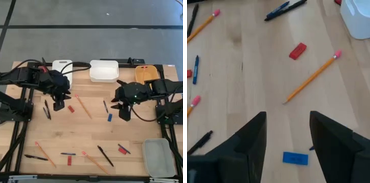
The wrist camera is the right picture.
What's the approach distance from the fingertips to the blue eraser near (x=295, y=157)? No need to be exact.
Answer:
Approx. 7 inches.
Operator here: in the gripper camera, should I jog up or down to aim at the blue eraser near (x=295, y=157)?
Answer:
Down.
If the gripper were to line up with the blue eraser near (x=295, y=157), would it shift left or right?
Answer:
Right.
